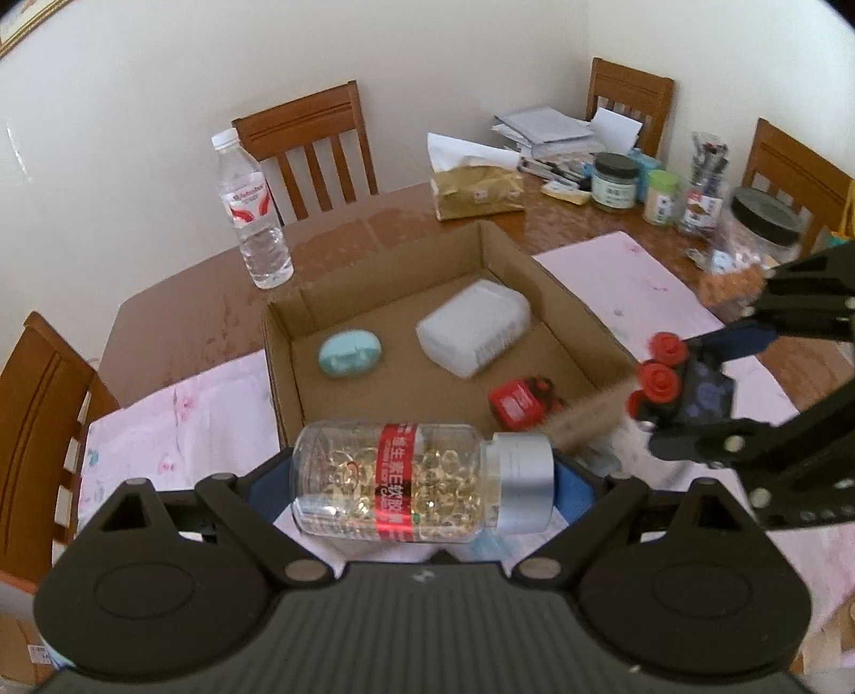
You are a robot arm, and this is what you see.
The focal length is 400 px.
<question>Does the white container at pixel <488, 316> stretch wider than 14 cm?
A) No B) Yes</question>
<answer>A)</answer>
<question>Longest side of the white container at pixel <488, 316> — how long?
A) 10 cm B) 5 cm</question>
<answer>A)</answer>
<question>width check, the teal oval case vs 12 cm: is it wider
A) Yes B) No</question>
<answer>B)</answer>
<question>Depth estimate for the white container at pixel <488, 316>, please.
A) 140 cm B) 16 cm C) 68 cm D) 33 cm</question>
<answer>D)</answer>
